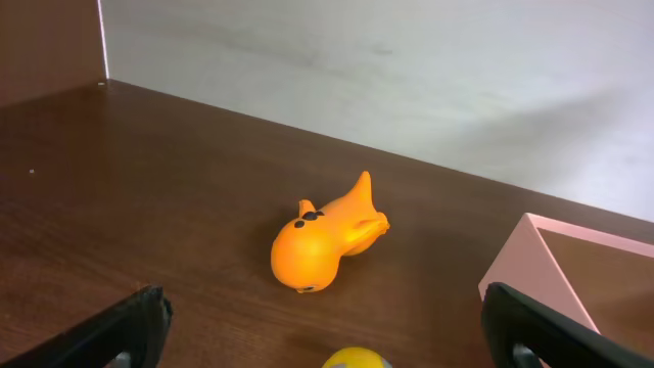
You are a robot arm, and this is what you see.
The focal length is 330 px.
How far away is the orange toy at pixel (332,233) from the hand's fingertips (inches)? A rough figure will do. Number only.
8
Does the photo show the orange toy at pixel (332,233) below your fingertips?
no
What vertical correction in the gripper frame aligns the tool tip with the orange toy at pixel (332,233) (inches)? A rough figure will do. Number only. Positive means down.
4
